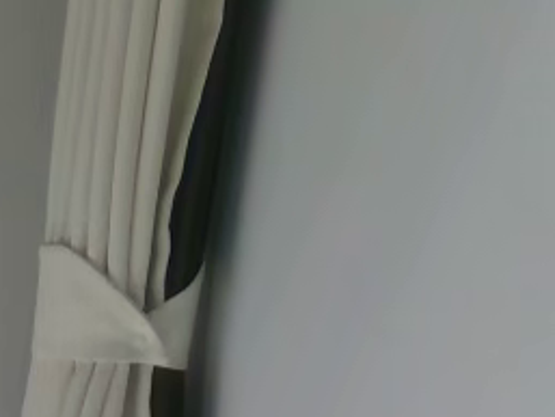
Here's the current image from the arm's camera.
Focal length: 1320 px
Taking depth into account, what's the distance between point (x=448, y=318) and point (x=204, y=165) (millimeters)? Roughly is fine. Just the number.
458
Point (x=452, y=63) to point (x=227, y=385), how far (millimeters)? Roughly is fine. Just the number.
447
What's the depth to point (x=452, y=63) (millimeters)? Roughly is fine. Just the number.
826
What depth would a depth sensor at the camera report for point (x=16, y=206) (millimeters)? Roughly is fine. Just the number.
1389
Point (x=227, y=385): less than 700 millimeters from camera? Write 1 for yes and 0 for no.
0
How far does the camera sit from point (x=448, y=318) (millimeters)? Roughly is fine. Just the number.
803
Of point (x=420, y=379) and point (x=204, y=165), which one is farther from the camera?
point (x=204, y=165)
